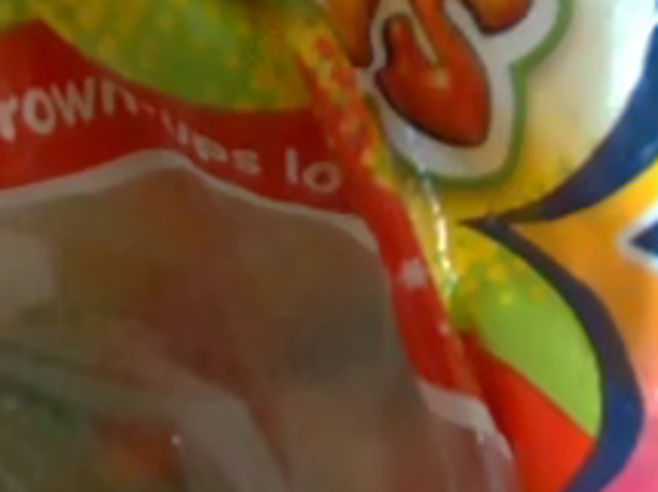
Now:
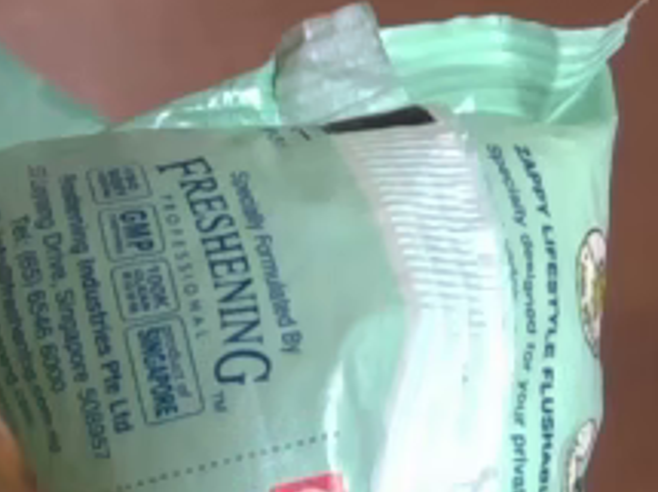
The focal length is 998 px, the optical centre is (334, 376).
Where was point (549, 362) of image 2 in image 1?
moved
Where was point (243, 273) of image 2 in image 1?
moved
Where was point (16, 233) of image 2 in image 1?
moved
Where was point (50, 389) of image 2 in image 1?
moved
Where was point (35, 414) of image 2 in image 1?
moved
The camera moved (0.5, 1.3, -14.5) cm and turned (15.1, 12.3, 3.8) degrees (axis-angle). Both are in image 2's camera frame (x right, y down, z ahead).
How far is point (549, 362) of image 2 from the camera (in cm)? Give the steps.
Same point in image 1: it moved, so can't triangulate
Depth by eye ≈ 8.4 cm
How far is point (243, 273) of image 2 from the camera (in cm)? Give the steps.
Same point in image 1: it moved, so can't triangulate
Depth by eye ≈ 7.2 cm
